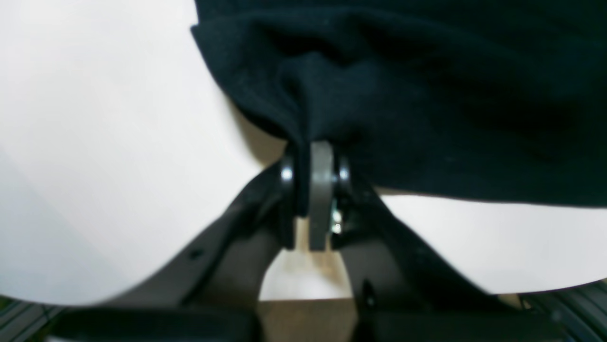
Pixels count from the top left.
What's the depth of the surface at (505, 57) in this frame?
12.5 cm
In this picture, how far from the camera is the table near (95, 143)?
15.9 cm
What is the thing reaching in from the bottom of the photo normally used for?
It is used for grasping and holding objects.
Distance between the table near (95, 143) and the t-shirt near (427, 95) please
19.8 cm
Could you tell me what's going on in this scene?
A black gripper reaches in from the bottom of the view toward a dark, rumpled piece of fabric. The fabric is spread over a white tabletop, with some folds gathered near the gripper's tips. A strip of brown floor shows beyond the table's near edge.
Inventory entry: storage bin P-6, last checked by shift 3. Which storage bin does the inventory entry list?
Bin P-6
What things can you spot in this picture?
Dark cloth, white tabletop, black gripper, brown floor
